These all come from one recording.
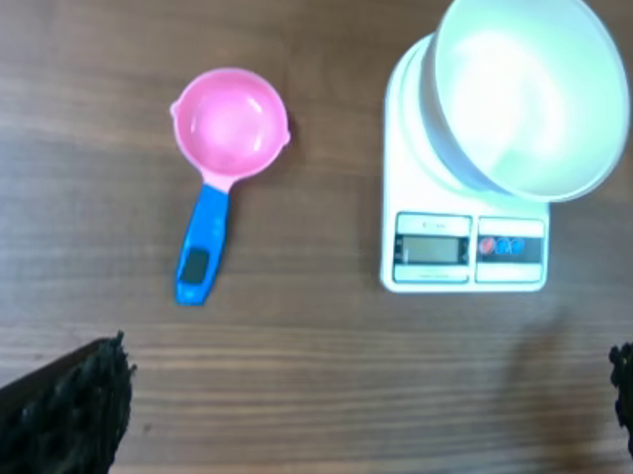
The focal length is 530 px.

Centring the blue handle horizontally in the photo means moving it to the right.
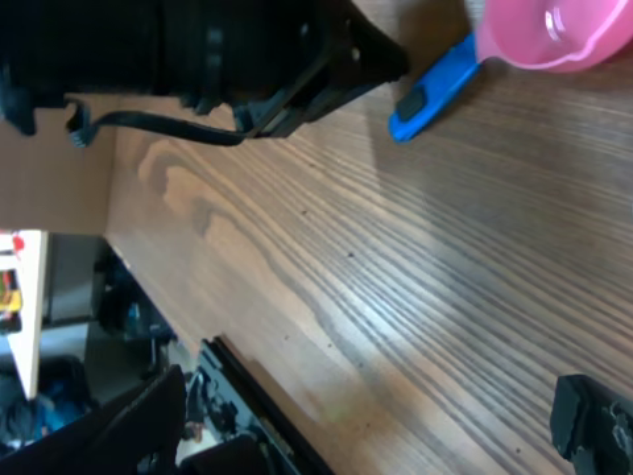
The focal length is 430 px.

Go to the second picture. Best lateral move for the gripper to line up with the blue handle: right.
